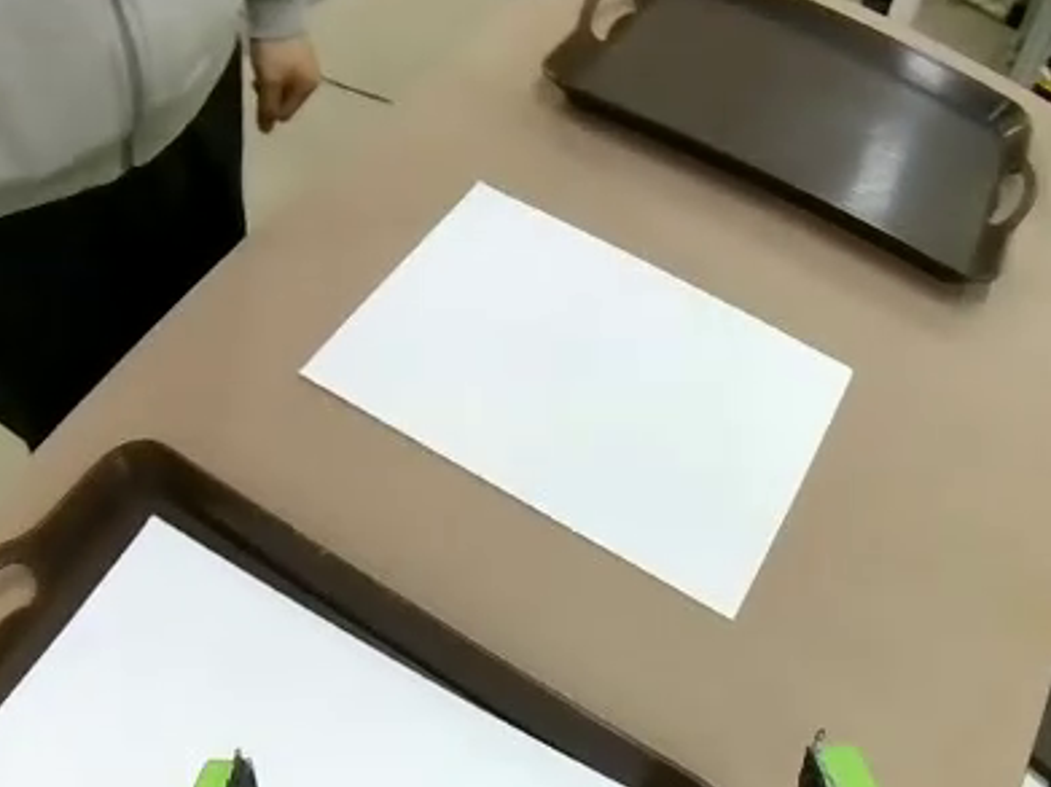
### Estimate the physical length of the paper near (643,412) from the picture. Measure in metres. Reply in plain English.
It measures roughly 0.296 metres.

### Checking: how far is the paper near (643,412) from the dark brown tray near (737,71)? Measure in metres. Reply in plain English.
Roughly 0.394 metres in a straight line.

### Tell me which of the paper near (643,412) and the dark brown tray near (737,71) sits nearer to the lens. Reply in plain English.
That would be the paper.

